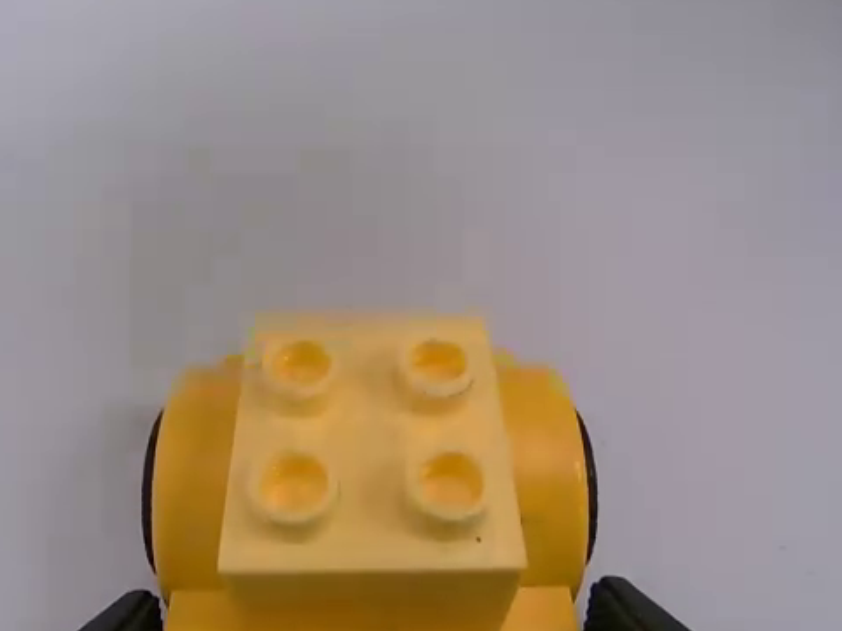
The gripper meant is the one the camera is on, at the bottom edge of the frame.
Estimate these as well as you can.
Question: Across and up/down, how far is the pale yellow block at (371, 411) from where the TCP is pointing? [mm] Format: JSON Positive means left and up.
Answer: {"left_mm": 0, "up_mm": 32}

